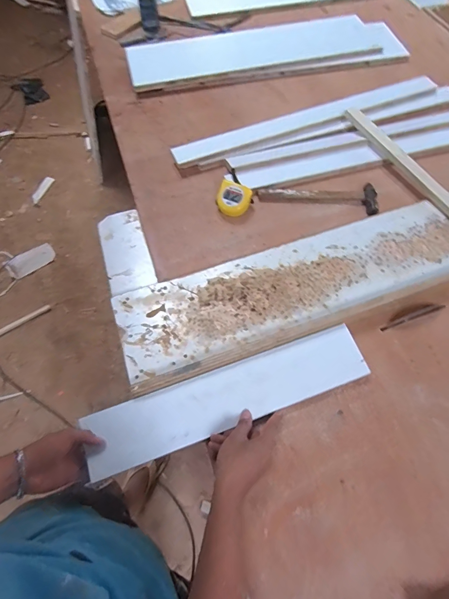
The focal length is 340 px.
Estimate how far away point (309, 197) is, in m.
0.820
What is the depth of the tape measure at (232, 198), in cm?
80.6
